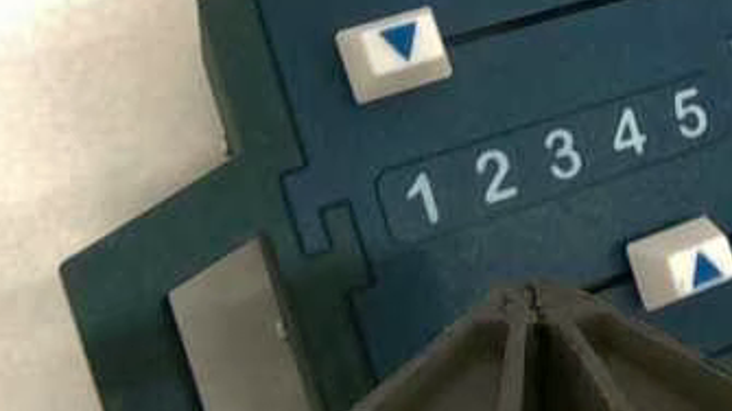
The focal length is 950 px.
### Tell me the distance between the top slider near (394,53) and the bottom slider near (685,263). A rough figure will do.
Around 7 cm

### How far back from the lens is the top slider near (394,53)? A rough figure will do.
Around 17 cm

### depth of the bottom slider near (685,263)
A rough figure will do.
Around 18 cm

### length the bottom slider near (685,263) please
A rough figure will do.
Around 2 cm

